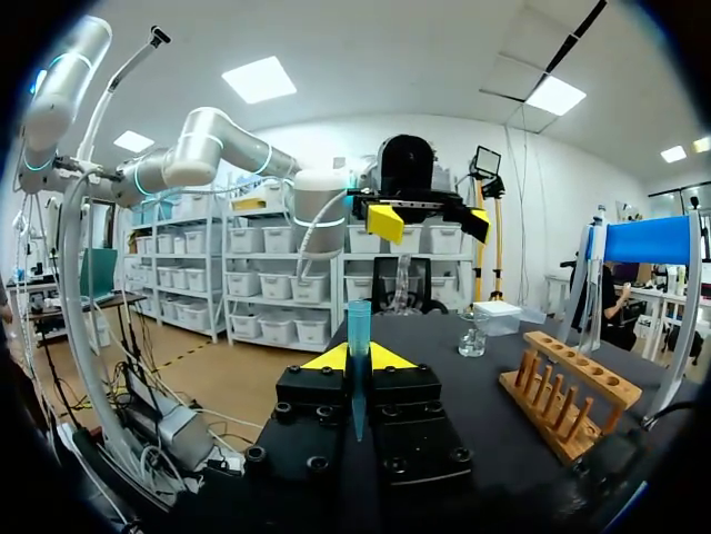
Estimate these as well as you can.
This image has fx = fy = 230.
As the crow flies, the slim teal tapered tube at 358,323 to the spot at pixel 236,362 is 214 cm.
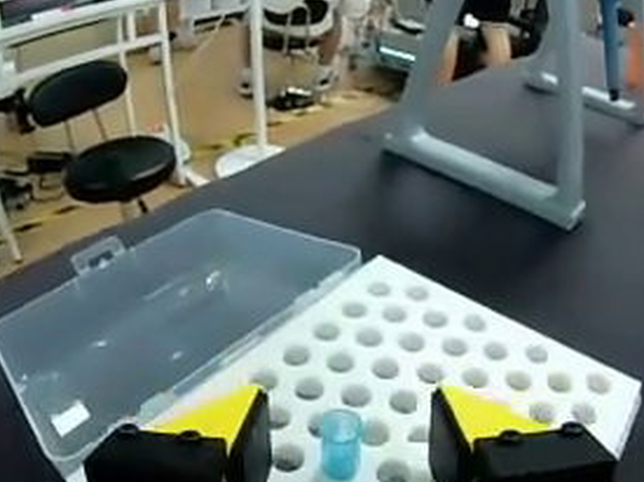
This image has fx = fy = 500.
As the crow flies, the tip box at 511,368 to the spot at pixel 593,347 is 12 cm.
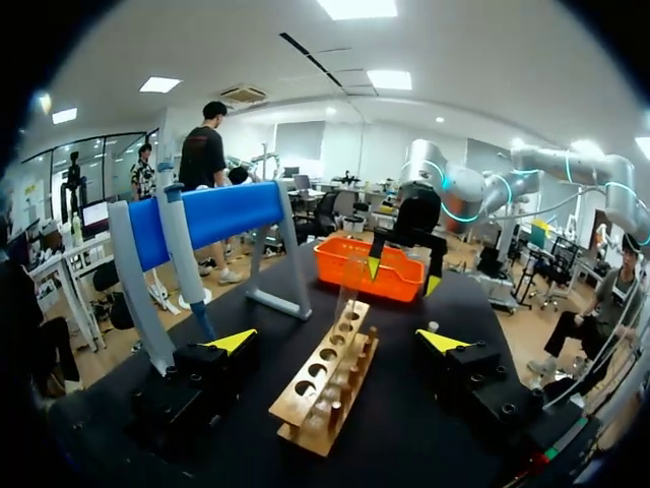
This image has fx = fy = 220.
As the crow flies, the spot at pixel 279,239 to the rack at 327,381 is 265 cm.
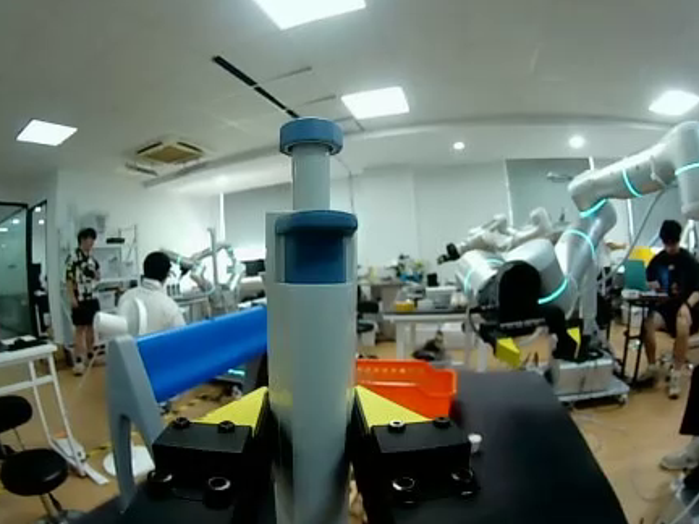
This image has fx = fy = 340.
As the crow flies, the pipette at 313,374 to the spot at pixel 406,217 is 549 cm.
